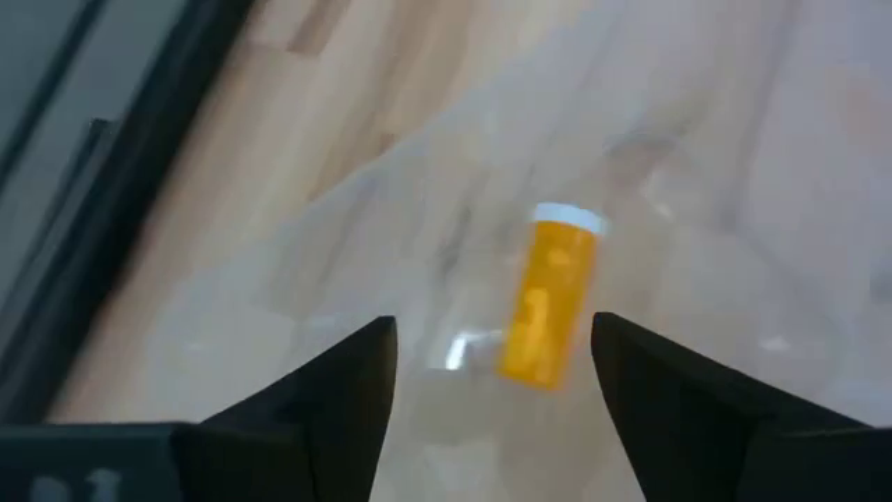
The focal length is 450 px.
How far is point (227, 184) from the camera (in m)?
0.21
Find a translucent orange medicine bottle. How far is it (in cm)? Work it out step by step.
Location: (567, 227)
Opposite edges: (524, 381), (573, 207)
Size in the image = sqrt((573 - 524)^2 + (381 - 207)^2) = 181 px
True size ≈ 6.2 cm
Distance from the camera = focal length * true size / size in the image = 450 * 6.2 / 181 = 15.4 cm
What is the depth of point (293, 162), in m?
0.21
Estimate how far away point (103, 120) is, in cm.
21.9
